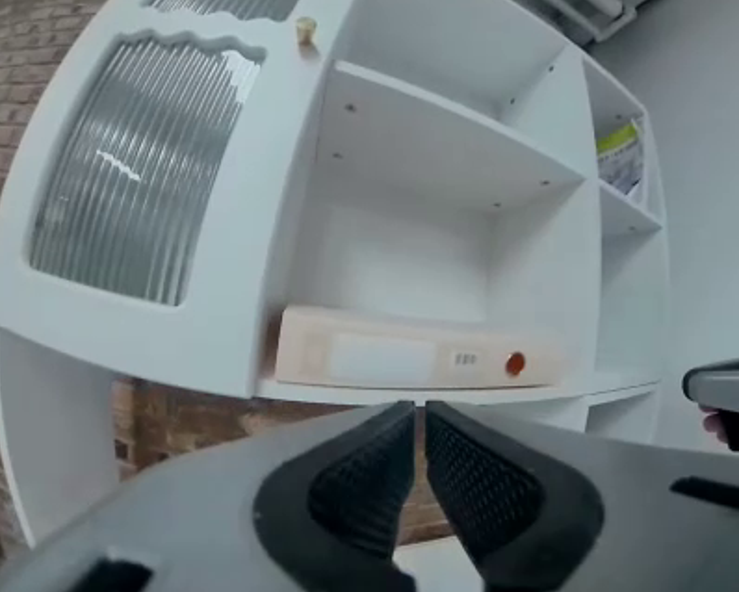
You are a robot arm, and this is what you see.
Which is the more distant of the spot at <429, 62> and the spot at <509, 392>? Return JSON.
Answer:
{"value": "spot at <429, 62>"}
At what distance from the camera does the spot at <394, 199> appear in centimetres? Return JSON.
Answer:
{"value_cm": 50.0}
I'd like to know the distance between the spot at <394, 199> and the flat box at <413, 349>. Use centimetres. Return JSON.
Answer:
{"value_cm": 34.1}
distance from camera to the spot at <205, 218> in centimetres? Return JSON.
Answer:
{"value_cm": 20.2}
Estimate how far from the lens the spot at <608, 266> is. Use centimetres. Return JSON.
Answer:
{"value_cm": 51.0}
depth from camera for the flat box at <413, 349>
Use centimetres. Return JSON.
Answer:
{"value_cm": 24.7}
What's the range from the camera to the spot at <444, 372> in centimetres? Return JSON.
Answer:
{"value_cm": 25.4}
